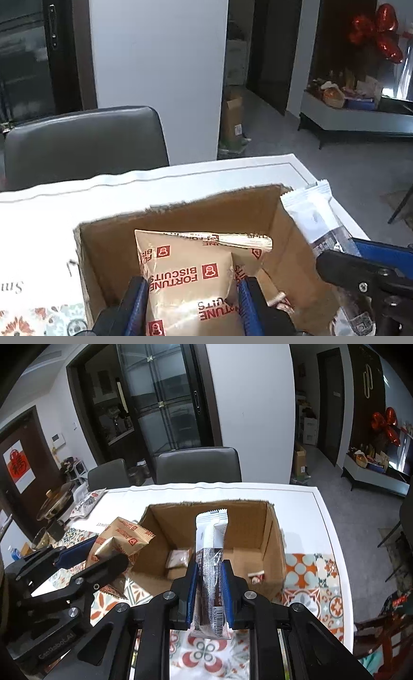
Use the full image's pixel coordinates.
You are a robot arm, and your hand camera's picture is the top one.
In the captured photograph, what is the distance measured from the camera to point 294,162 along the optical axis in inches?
26.98

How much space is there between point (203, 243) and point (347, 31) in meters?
2.734

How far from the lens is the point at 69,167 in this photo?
59.2 cm

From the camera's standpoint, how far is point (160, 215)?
0.933 ft

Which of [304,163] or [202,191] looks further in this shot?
[304,163]

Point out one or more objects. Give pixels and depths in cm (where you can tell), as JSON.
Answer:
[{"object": "box", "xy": [296, 240]}, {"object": "tan biscuit pack", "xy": [190, 297], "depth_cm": 10.2}]

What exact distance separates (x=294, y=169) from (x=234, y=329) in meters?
0.595

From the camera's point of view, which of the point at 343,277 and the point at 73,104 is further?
the point at 73,104

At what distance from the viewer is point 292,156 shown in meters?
0.707

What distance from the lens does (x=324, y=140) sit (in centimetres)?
241.3

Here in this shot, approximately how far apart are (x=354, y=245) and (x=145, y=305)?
0.125 metres

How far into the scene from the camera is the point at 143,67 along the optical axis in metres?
1.240

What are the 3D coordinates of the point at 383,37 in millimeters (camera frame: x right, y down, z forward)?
(1567, -1223, 2063)

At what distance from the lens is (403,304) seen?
0.269 feet

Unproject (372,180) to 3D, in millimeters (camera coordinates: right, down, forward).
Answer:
(1304, 59, 2019)

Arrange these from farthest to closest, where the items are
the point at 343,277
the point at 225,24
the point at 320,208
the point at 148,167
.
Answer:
1. the point at 225,24
2. the point at 148,167
3. the point at 320,208
4. the point at 343,277

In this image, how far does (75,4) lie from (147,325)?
126.9 centimetres

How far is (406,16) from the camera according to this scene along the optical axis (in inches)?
86.74
